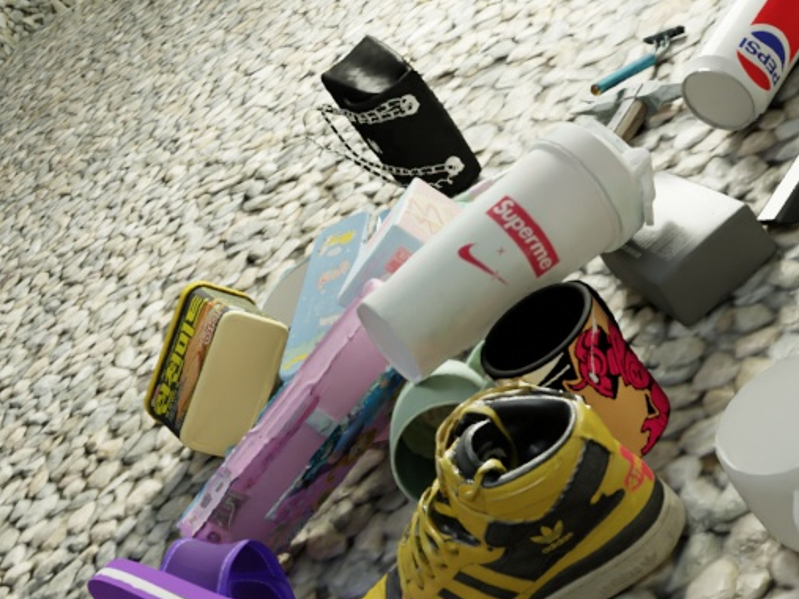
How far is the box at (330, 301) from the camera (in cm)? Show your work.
Edges: (354, 213), (286, 383)
Real span parallel to the image plane ≈ 15.3 cm
Span in pixels = √((354 - 286)² + (383 - 213)²) = 183 px
Focal length ≈ 1450 px
Distance from the camera = focal length × real span / span in pixels = 1450 × 15.3 / 183 = 121.2 cm
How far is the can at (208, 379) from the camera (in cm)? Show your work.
Edges: (243, 293), (190, 449)
Real span parallel to the image plane ≈ 14.3 cm
Span in pixels = √((243 - 190)² + (449 - 293)²) = 165 px
Distance from the camera = focal length × real span / span in pixels = 1450 × 14.3 / 165 = 125.7 cm
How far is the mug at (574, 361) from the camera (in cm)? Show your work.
Edges: (487, 333), (667, 426)
Real span parallel to the image plane ≈ 13.0 cm
Span in pixels = √((667 - 487)² + (426 - 333)²) = 203 px
Distance from the camera = focal length × real span / span in pixels = 1450 × 13.0 / 203 = 92.9 cm
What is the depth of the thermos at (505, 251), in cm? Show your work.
Edges: (392, 368), (643, 148)
Real span parallel to the image plane ≈ 22.7 cm
Span in pixels = √((643 - 392)² + (368 - 148)²) = 334 px
Distance from the camera = focal length × real span / span in pixels = 1450 × 22.7 / 334 = 98.5 cm
